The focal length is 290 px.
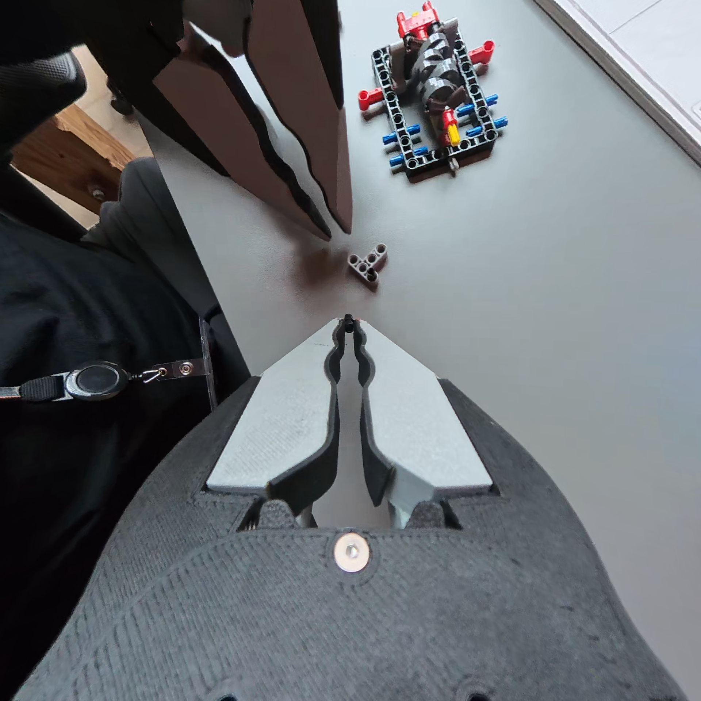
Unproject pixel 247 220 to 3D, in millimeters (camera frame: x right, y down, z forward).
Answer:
(-72, -90, 205)

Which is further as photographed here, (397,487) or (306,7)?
(306,7)

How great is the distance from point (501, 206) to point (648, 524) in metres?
0.184

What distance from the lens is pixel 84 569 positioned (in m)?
0.213

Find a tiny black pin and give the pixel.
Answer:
[347, 318]

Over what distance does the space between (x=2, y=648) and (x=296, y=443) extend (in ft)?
0.951

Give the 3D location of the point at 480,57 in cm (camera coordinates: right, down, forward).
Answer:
(8.1, -18.3, 18.4)

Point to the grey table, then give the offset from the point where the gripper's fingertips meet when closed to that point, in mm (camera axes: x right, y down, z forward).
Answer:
(531,341), offset (102, 9, 13)

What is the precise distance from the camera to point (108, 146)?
0.911 m

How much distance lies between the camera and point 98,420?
202 millimetres

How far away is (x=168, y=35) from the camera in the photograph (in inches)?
4.16

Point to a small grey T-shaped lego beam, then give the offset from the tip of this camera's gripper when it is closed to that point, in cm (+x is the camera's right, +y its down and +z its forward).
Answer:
[367,264], offset (1.1, -3.9, 2.9)

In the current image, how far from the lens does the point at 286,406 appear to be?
8.5 centimetres

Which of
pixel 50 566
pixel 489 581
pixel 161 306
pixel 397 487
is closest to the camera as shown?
pixel 489 581

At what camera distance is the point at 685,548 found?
14.2cm

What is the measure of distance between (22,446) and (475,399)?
0.884 ft

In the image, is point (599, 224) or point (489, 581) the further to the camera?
point (599, 224)

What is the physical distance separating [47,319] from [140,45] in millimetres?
180

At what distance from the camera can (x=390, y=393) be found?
0.294 feet

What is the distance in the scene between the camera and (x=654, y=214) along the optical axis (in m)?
0.163

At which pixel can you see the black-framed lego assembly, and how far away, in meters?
[436, 102], 0.163 meters
